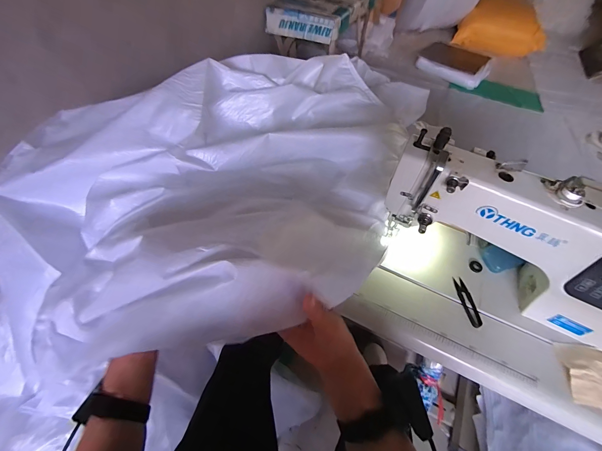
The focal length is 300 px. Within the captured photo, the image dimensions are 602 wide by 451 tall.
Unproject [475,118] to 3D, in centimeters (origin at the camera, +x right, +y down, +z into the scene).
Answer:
(138.8, -84.7, 236.9)

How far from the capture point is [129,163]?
675 millimetres

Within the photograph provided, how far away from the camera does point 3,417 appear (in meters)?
1.008

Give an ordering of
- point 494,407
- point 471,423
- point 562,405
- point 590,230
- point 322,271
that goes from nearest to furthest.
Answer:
1. point 322,271
2. point 590,230
3. point 562,405
4. point 494,407
5. point 471,423

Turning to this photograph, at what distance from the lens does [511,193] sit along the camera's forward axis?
43.1 cm

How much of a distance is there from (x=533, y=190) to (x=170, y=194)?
60.4 centimetres

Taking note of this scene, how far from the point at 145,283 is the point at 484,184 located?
480 mm

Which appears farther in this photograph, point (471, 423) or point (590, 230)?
point (471, 423)

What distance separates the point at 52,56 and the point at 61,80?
3.87 inches

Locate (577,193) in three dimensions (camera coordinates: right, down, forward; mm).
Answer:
(388, -45, 420)

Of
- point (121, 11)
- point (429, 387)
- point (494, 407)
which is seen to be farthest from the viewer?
point (121, 11)

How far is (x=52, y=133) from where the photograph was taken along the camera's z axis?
0.823 metres

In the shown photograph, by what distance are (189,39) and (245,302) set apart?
1781 mm

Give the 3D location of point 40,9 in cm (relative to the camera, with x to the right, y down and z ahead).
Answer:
(-80.0, -66.4, 91.8)

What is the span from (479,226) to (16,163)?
1033 mm

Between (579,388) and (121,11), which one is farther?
(121,11)

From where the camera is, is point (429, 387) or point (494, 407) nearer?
point (429, 387)

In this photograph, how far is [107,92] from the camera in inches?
53.37

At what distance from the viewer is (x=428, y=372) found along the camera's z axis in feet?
2.245

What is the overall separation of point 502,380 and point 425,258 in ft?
0.789

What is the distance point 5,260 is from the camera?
0.691 m

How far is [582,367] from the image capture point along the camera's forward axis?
0.497 meters

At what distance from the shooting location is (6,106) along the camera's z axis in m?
1.004
